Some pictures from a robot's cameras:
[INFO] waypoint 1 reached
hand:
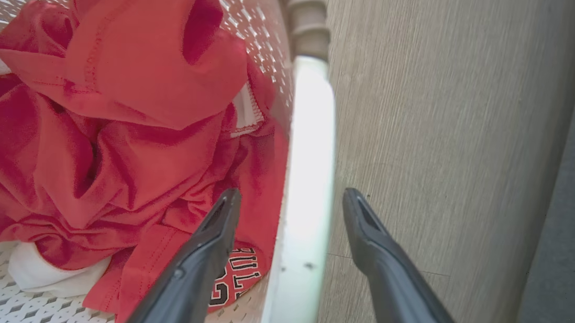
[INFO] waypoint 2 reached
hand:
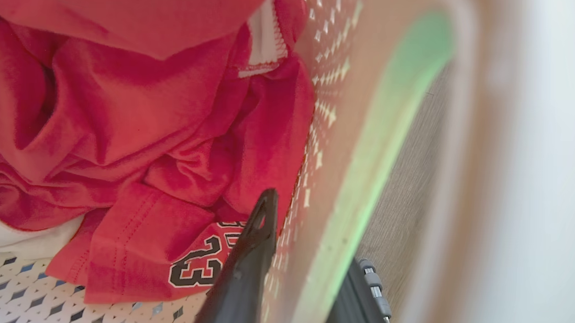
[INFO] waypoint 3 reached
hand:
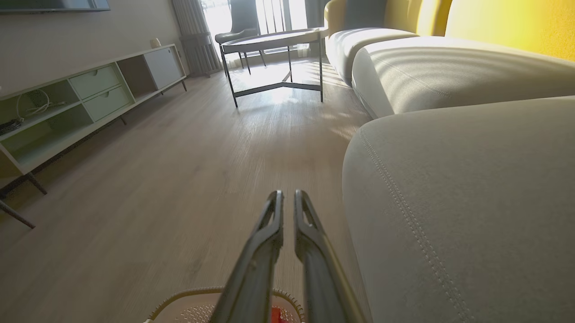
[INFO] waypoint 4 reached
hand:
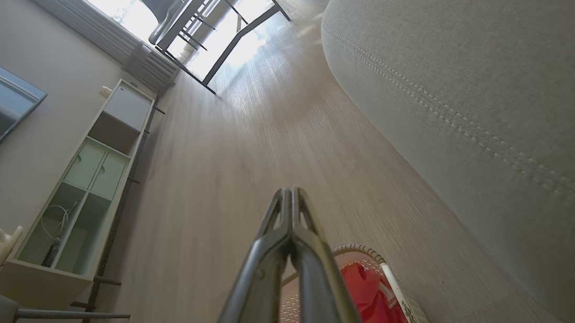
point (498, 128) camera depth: 0.178 m
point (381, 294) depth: 0.394 m
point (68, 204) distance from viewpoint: 1.369 m
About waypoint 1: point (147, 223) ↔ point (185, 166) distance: 0.049 m
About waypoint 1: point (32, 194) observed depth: 0.138 m
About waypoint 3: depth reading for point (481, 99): 0.588 m
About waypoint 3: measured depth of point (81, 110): 1.224 m
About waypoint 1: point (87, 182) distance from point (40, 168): 0.022 m
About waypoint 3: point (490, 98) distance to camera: 0.583 m
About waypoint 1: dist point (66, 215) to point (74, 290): 0.052 m
